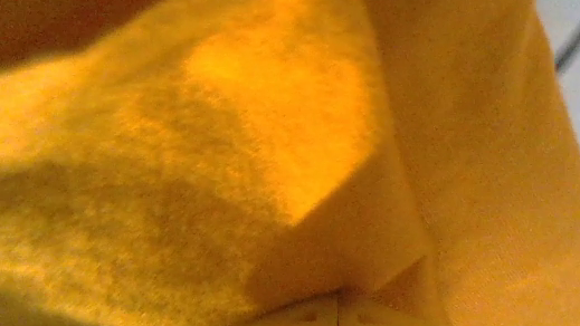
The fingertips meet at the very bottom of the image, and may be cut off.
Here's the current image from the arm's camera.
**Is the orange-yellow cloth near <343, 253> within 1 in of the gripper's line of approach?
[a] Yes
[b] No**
[a] Yes

